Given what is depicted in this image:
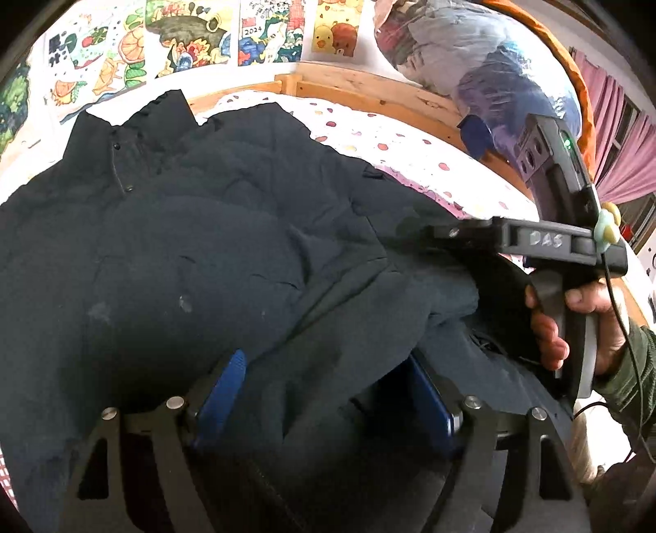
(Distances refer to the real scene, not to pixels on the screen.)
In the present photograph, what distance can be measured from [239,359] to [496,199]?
1.189ft

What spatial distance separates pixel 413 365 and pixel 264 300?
9.2 cm

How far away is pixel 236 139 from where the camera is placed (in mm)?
259

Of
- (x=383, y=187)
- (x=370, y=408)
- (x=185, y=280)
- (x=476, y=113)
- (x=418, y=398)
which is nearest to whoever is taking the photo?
(x=418, y=398)

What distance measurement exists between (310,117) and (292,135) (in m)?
0.145

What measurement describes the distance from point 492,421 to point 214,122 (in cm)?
44.8

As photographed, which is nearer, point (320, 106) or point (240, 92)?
point (320, 106)

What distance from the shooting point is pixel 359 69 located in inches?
21.93

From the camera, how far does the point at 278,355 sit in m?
0.132

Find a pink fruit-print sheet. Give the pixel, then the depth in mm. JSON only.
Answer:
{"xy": [410, 152], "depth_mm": 327}

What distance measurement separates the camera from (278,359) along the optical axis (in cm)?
13.0

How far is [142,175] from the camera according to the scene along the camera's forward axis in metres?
0.242

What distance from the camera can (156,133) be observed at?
0.262 metres

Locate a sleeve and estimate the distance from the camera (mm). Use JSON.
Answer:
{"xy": [369, 304], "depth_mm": 138}

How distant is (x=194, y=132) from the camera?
29.4 cm

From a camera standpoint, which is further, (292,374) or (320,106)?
(320,106)

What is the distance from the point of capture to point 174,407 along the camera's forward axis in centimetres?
7.0

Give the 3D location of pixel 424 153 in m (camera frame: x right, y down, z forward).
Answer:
(0.155, -0.201, 0.329)

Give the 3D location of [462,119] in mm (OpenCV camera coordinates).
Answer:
(293, -351, 390)
